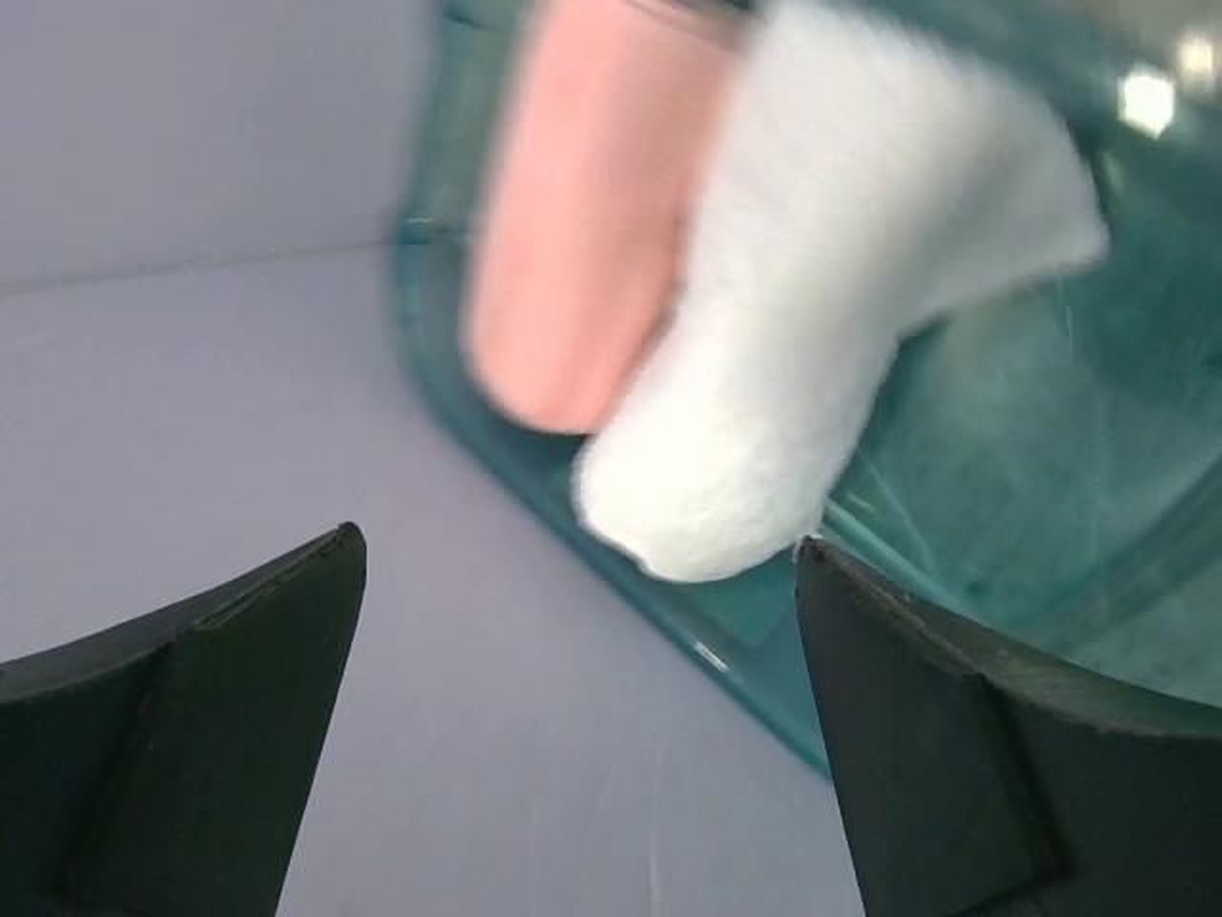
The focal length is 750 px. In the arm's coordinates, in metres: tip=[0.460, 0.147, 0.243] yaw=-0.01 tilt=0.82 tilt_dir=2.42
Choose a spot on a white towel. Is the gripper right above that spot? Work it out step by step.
White towel: at (892, 186)
Spot straight below the gripper: (934, 353)
Error right in the image ≈ -0.001 m
Error up in the image ≈ 0.066 m
Image right, in the arm's axes = (cos(yaw), sin(yaw)) = (cos(-0.01), sin(-0.01)) = (1.000, -0.010)
Image up, in the arm's axes = (-sin(yaw), cos(yaw)) = (0.010, 1.000)
Move = error right × image right + error up × image up = -0.001 × (1.000, -0.010) + 0.066 × (0.010, 1.000) = (0.000, 0.066) m
Target = tip + move = (0.460, 0.147) + (0.000, 0.066) = (0.460, 0.213) m
Distance to move = √(0.000² + 0.066²) = 0.066 m
Lined up (within 0.02 m)? 0.066 ≥ 0.02, so no
